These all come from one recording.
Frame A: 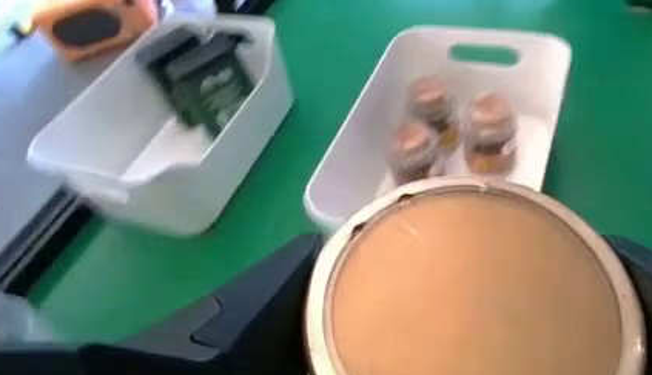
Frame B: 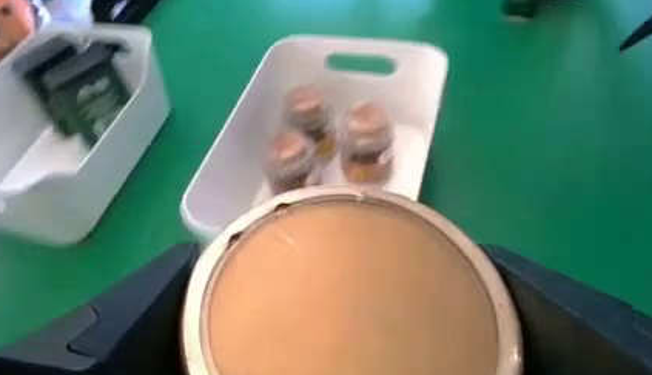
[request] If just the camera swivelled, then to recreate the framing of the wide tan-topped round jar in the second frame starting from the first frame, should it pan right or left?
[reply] right
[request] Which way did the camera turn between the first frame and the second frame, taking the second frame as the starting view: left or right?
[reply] left
